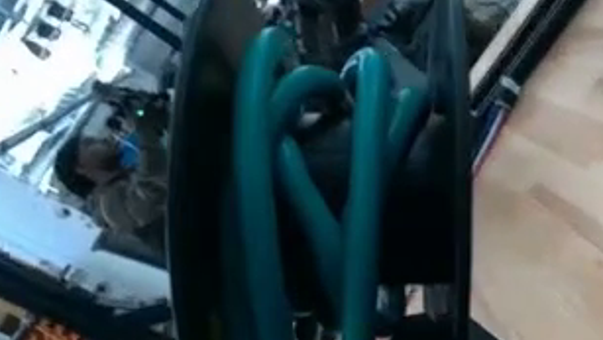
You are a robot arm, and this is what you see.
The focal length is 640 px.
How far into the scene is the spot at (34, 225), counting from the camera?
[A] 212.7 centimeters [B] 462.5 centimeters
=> B
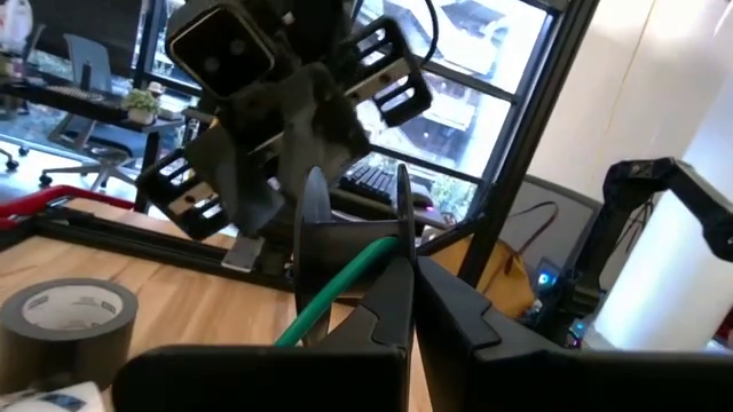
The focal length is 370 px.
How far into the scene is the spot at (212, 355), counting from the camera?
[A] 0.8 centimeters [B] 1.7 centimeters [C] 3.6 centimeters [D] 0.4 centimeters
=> C
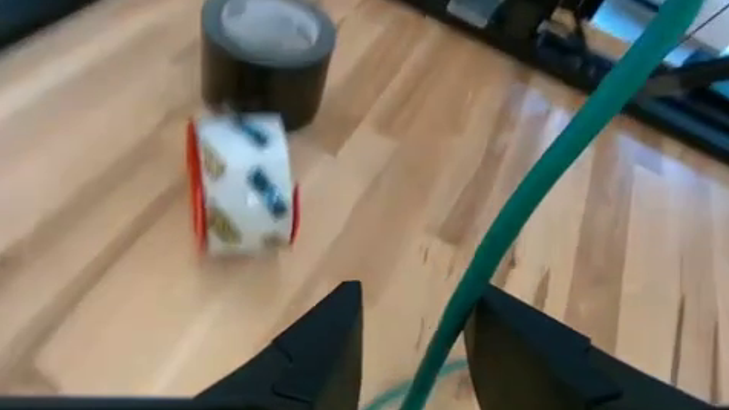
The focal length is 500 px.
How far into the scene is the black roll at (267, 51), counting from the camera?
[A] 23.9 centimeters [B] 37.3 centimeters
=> B
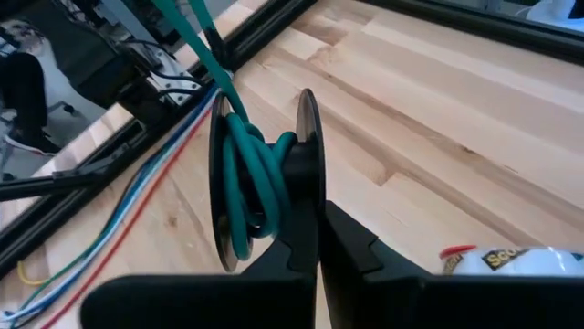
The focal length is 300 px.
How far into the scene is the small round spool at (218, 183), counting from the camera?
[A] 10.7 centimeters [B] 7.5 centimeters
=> A
